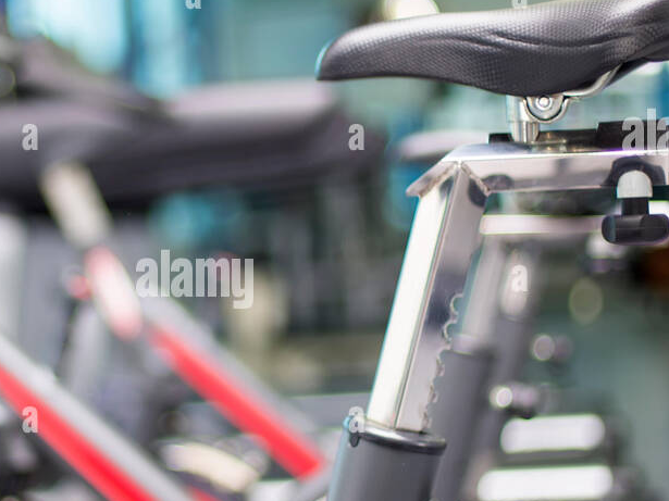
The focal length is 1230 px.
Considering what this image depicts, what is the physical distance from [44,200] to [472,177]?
6.68 feet

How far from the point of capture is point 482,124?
8.29 metres

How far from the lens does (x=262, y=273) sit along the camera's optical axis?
32.5 feet

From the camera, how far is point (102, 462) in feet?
6.92

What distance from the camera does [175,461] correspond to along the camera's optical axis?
3.15 m

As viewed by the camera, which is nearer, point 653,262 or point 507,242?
point 507,242

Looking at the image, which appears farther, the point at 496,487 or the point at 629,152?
the point at 496,487

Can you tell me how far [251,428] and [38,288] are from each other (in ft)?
2.84

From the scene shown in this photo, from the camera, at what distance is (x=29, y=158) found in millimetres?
2867

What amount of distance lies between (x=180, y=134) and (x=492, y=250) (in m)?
0.97

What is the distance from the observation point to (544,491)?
3.25 meters

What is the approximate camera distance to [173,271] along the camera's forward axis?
584 centimetres

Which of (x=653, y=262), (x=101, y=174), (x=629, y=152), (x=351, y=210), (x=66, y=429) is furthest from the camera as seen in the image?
(x=653, y=262)

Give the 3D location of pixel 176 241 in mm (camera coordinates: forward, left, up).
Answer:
(8158, 1051, 60)

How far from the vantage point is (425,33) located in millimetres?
1225

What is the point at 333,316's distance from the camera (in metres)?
10.1

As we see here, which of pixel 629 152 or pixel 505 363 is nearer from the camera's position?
pixel 629 152

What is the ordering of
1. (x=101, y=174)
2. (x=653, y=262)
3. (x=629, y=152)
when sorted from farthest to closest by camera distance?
(x=653, y=262) → (x=101, y=174) → (x=629, y=152)

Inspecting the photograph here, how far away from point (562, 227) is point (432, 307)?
1005 mm

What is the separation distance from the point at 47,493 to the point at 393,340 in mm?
1481

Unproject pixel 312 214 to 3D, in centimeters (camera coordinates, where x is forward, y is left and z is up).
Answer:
(1014, 18, 29)

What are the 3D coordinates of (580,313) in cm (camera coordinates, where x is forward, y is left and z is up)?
(1193, -231, -61)

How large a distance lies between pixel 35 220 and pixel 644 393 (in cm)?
427
